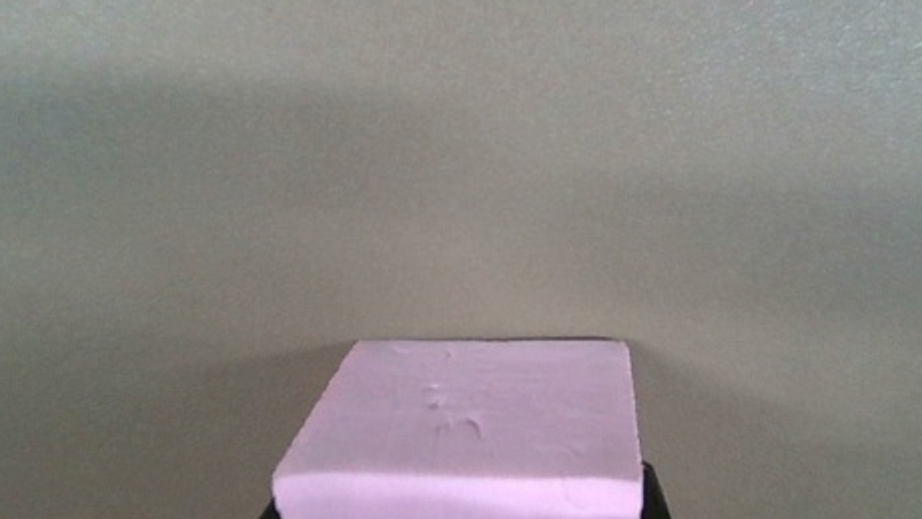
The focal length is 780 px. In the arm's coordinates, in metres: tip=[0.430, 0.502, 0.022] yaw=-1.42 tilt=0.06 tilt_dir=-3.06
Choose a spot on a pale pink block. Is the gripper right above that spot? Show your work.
Pale pink block: at (464, 479)
Going straight down, the gripper lands at: (472, 493)
Gap right in the picture ≈ 0.002 m
Gap up in the picture ≈ 0.024 m
Picture right, in the arm's axes = (cos(yaw), sin(yaw)) = (cos(-1.42), sin(-1.42)) = (0.150, -0.989)
Picture up, in the arm's axes = (-sin(yaw), cos(yaw)) = (0.989, 0.150)
Move = gap right * picture right + gap up * picture up = 0.002 * (0.150, -0.989) + 0.024 * (0.989, 0.150) = (0.024, 0.002) m
New position = tip + move = (0.430, 0.502) + (0.024, 0.002) = (0.454, 0.504) m
Distance to move = sqrt(0.024^2 + 0.002^2) = 0.024 m
Lined up (within 0.02 m)? 0.024 >= 0.02, so no
